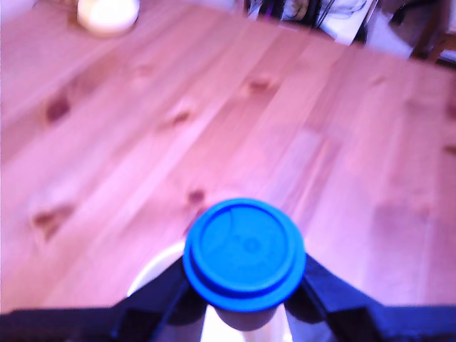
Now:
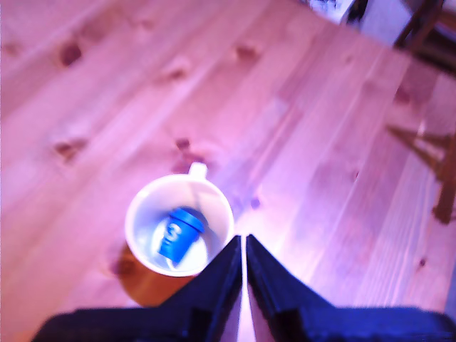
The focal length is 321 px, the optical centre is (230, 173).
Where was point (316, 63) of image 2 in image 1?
[343, 88]
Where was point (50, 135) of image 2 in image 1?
[28, 205]
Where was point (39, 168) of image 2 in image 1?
[11, 249]
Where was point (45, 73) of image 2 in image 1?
[27, 132]
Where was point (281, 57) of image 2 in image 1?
[301, 86]
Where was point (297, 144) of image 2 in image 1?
[341, 181]
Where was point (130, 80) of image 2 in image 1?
[127, 129]
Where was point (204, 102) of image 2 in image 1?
[217, 145]
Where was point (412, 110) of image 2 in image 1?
out of view
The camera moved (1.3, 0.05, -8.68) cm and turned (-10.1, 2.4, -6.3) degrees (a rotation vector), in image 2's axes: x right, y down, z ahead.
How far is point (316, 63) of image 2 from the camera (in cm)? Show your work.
Match in image 1: (343, 88)
Lens distortion: small
With the camera's turn undone = (343, 88) rotated by (10.1, -2.4, 6.3) degrees = (347, 39)
Shift in x = 347 − 316 = 31 px
Pixels from centre = 347 − 230 = 117 px
Depth = (focal length × move right − pixels from centre × move ahead) ÷ shift = (321 × 1.3 − 117 × (-8.68)) ÷ 31 = (417.3 − (-1015.56)) ÷ 31 = 1432.86 ÷ 31 = 46.2 cm
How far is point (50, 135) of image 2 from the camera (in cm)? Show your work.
Match in image 1: (28, 205)
Lens distortion: small
With the camera's turn undone = (28, 205) rotated by (10.1, -2.4, 6.3) degrees = (9, 125)
Shift in x = 9 − 50 = -41 px
Pixels from centre = 9 − 230 = -221 px
Depth = (focal length × move right − pixels from centre × move ahead) ÷ shift = (321 × 1.3 − (-221) × (-8.68)) ÷ (-41) = (417.3 − 1918.28) ÷ (-41) = -1500.98 ÷ (-41) = 36.6 cm
